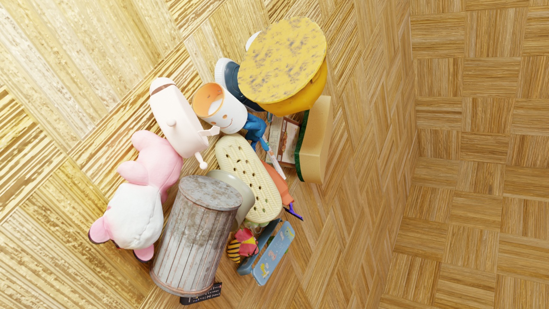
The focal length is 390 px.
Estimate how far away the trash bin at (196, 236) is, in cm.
75.6
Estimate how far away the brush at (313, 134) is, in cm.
127.0
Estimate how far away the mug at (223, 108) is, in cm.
86.9
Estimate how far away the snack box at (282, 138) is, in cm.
119.6
